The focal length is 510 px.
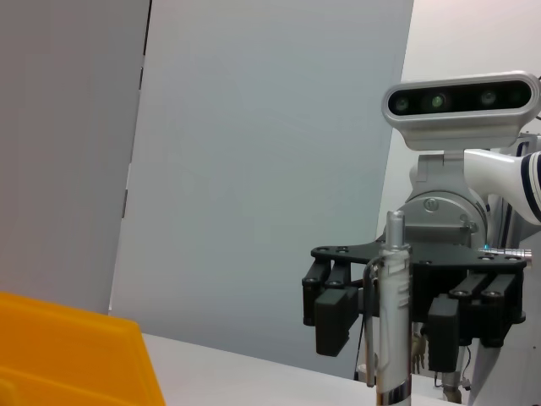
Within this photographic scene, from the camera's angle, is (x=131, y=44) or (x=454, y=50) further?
(x=454, y=50)

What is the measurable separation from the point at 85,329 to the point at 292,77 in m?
0.493

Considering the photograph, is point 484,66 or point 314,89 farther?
point 484,66

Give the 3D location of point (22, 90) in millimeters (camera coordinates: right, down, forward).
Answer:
(-247, -117, 531)

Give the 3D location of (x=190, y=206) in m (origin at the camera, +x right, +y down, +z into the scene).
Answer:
(-0.112, 0.003, 0.781)

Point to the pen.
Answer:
(395, 321)

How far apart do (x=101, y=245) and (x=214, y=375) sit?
0.251 meters

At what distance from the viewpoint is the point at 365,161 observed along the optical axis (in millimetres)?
770

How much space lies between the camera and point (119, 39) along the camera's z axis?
69.1 centimetres

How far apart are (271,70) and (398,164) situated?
5.477 feet

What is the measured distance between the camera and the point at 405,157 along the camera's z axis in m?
2.322

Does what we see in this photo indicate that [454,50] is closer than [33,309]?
No

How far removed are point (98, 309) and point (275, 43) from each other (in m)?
0.472

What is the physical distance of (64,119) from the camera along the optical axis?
23.87 inches

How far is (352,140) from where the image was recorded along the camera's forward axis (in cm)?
76.9

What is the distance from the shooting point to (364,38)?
2.514ft

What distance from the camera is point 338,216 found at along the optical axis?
2.549 feet

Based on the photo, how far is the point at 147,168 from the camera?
0.779 metres
